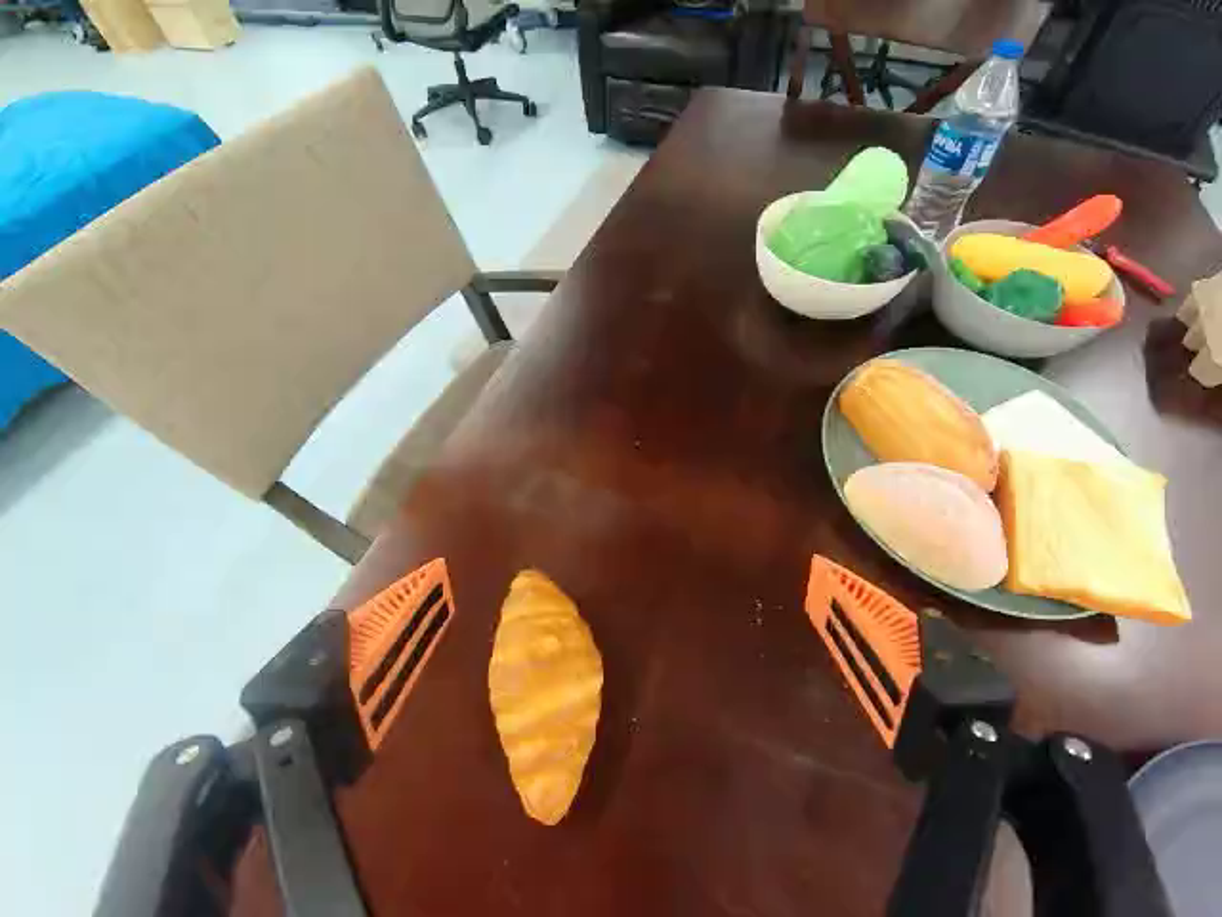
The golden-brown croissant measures 6.6 cm across.
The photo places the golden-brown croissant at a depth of 26.0 cm.
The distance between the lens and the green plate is 38.8 cm.
